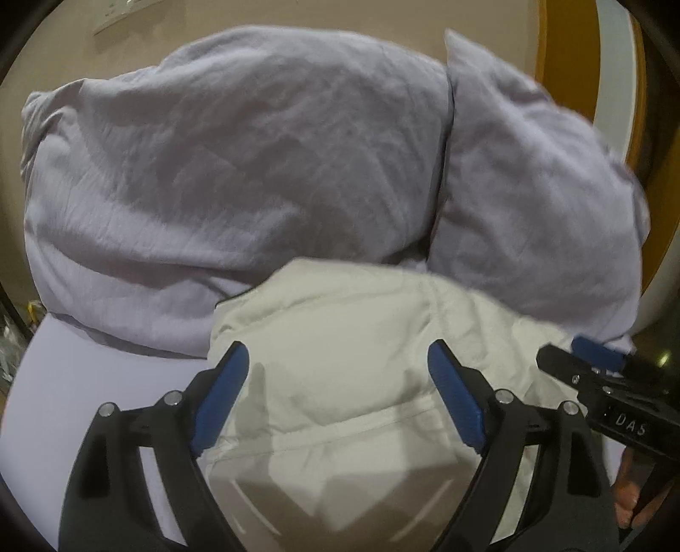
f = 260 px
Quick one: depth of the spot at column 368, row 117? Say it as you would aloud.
Eighteen centimetres

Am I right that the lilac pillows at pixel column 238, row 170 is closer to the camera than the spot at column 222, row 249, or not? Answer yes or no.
Yes

